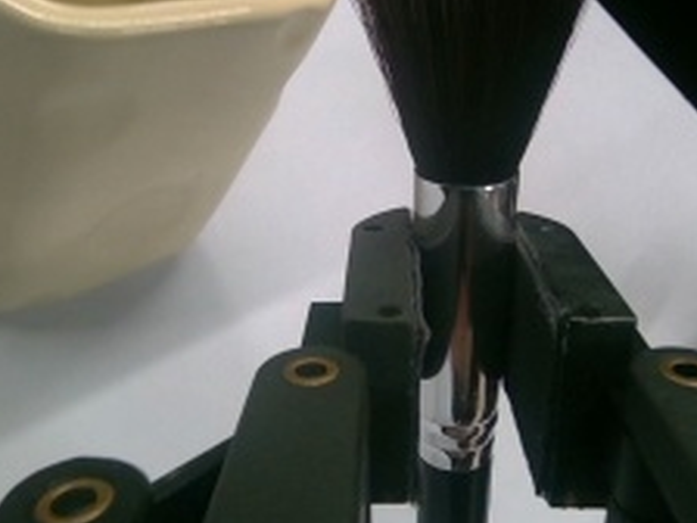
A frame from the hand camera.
Seen from the camera, the makeup brush @ 465,88 lies at a depth of 0.081 meters.
Along the camera's viewing axis, the point at 157,390 is 0.198 meters out.
Between the point at 539,412 and the point at 278,20, the one that comes first in depth is the point at 539,412.
The distance between the lens and the cream cup @ 57,122 is 0.123 meters.
